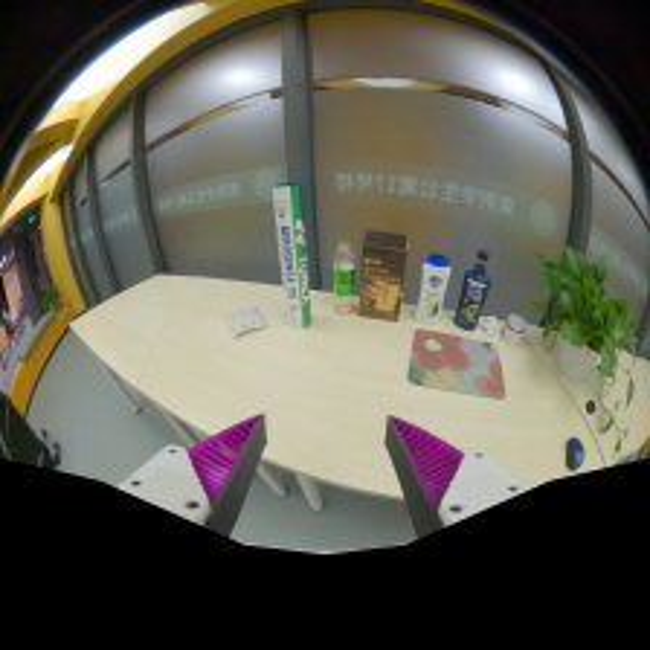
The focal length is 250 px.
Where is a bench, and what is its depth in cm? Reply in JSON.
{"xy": [262, 364], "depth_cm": 60.3}
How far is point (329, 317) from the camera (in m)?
0.752
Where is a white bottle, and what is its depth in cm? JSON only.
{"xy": [436, 285], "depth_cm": 62.9}
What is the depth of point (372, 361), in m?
0.599
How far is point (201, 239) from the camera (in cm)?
104.0
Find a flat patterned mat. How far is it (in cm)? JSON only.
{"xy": [457, 358], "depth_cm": 58.0}
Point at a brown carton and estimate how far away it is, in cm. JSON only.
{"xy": [384, 277], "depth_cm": 64.9}
